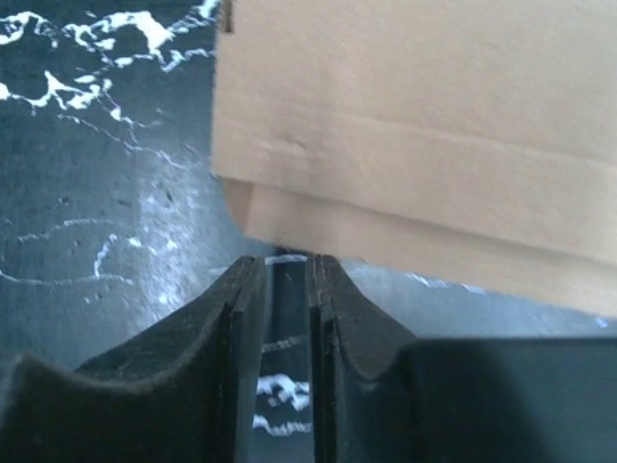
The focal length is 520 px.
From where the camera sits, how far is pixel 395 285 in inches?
7.13

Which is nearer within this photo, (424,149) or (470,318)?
(424,149)

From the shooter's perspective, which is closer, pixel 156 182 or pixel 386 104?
pixel 386 104

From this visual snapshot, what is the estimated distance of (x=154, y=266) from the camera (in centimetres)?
18.0

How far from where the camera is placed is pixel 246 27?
0.130m

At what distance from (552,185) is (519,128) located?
0.017m

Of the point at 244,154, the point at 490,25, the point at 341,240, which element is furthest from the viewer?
the point at 341,240

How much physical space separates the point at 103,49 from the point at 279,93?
0.268ft

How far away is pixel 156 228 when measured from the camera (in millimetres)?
180

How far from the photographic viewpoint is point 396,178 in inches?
5.33

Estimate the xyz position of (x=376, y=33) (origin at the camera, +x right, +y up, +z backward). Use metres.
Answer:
(0.017, 0.048, -0.125)

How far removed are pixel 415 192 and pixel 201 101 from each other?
84mm

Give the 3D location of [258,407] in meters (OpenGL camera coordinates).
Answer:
(-0.017, -0.060, -0.183)

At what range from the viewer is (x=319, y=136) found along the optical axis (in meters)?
0.136

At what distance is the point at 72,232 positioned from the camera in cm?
18.0

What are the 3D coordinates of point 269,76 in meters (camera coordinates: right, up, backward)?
(-0.010, 0.040, -0.133)

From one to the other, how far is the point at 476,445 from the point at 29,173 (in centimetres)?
18.5

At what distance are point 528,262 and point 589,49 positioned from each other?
0.063 m

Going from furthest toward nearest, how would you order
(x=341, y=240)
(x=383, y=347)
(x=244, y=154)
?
1. (x=341, y=240)
2. (x=244, y=154)
3. (x=383, y=347)

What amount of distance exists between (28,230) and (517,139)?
0.159 meters

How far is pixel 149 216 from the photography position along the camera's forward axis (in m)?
0.180

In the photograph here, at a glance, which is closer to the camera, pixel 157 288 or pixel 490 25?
pixel 490 25

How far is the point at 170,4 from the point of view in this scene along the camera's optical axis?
177mm
